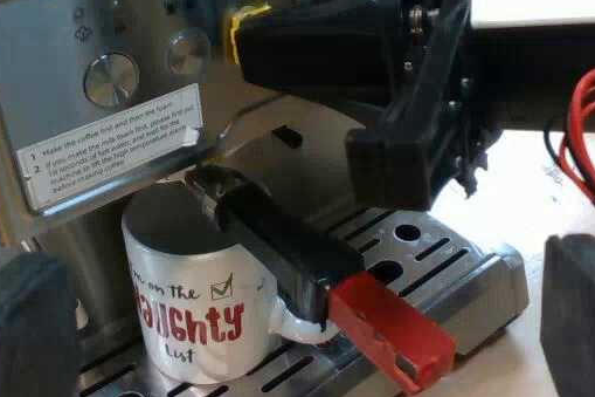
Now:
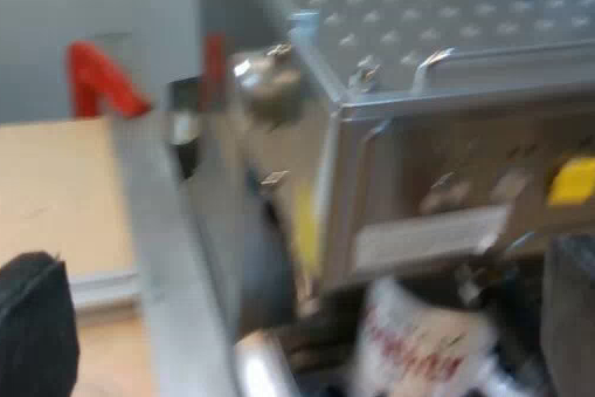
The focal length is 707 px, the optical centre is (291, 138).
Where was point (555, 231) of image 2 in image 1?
[266, 106]
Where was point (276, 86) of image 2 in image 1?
out of view
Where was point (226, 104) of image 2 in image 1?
out of view
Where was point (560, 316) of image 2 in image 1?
on the gripper
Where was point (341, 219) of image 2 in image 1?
out of view
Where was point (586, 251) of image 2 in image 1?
on the gripper
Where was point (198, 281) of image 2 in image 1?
out of view
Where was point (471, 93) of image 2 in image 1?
out of view
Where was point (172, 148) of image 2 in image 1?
out of view
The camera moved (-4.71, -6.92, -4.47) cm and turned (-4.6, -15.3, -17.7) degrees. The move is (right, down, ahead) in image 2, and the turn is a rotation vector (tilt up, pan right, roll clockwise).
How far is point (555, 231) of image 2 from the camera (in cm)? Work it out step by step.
In image 1: (266, 106)
Lens distortion: small
Without the rotation = (266, 106) rotated by (4.6, 15.3, 17.7) degrees = (476, 71)
Disparity in y = 71 - 231 = -160 px
Pixels from centre = 71 - 138 = -67 px
Depth = (focal length · move down - pixels from centre · move ahead) / disparity = (707 · (-6.92) - (-67) · (-4.47)) / (-160) = (-4892.44 - 299.49) / (-160) = -5191.93 / (-160) = 32.4 cm
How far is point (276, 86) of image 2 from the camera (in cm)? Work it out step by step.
In image 1: out of view, so can't triangulate
Depth by eye ≈ 31.5 cm
